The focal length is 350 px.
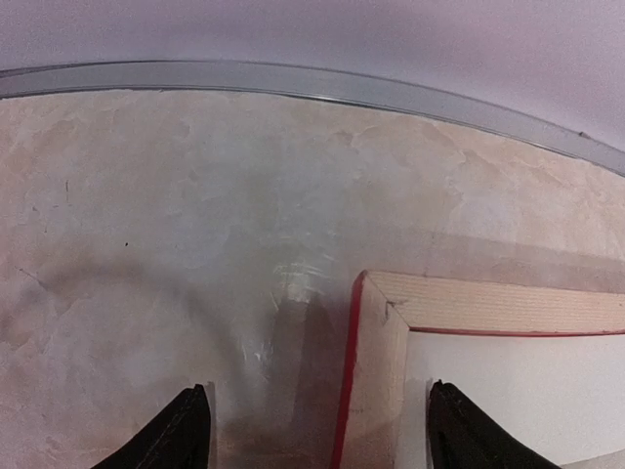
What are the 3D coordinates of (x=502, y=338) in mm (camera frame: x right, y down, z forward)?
(69, 38, 109)

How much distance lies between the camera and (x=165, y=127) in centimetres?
13.7

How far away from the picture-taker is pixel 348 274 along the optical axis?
0.118m

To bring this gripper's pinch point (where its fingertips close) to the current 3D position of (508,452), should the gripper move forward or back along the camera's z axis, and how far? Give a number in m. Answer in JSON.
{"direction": "back", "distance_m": 0.041}

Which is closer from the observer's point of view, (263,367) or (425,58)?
(263,367)

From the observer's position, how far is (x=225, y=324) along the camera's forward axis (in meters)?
0.111

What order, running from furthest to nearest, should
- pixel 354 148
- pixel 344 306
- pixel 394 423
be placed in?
pixel 354 148 > pixel 344 306 > pixel 394 423

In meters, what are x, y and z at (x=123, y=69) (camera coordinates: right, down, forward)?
(-0.105, -0.091, 0.155)

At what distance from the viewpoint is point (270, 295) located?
0.376 ft

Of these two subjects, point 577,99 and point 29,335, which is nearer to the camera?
point 29,335

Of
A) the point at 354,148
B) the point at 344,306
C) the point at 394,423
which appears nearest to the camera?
the point at 394,423

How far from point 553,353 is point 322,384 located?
0.091 m

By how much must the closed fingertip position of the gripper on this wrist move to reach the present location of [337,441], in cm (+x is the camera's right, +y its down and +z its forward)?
(0.6, 1.4, 0.1)

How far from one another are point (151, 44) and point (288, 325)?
0.160 metres

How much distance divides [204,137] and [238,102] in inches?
0.89

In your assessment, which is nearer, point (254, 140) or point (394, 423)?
point (394, 423)

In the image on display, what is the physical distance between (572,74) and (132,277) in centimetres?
21.9

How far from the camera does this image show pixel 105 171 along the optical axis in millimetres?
129

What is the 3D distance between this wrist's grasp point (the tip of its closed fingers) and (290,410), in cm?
1.3

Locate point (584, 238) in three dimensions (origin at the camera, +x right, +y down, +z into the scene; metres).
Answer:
(0.125, 0.002, 0.125)

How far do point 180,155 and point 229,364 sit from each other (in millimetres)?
84

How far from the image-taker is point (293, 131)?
0.449 feet

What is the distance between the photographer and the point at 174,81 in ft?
0.499

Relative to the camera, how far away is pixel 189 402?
82mm

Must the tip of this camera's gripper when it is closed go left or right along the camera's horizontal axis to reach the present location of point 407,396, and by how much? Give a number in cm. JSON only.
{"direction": "right", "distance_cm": 3.0}

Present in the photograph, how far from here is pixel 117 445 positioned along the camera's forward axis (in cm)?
9.3
